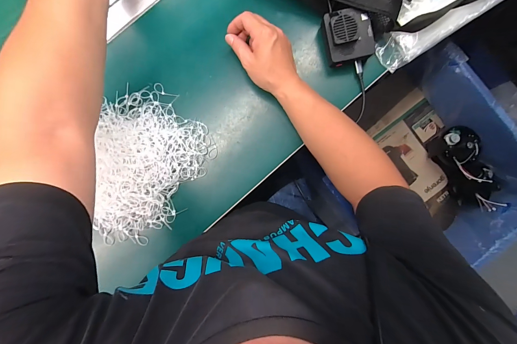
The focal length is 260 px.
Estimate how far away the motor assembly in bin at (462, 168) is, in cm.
72.7
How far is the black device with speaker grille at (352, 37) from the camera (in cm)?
42.2
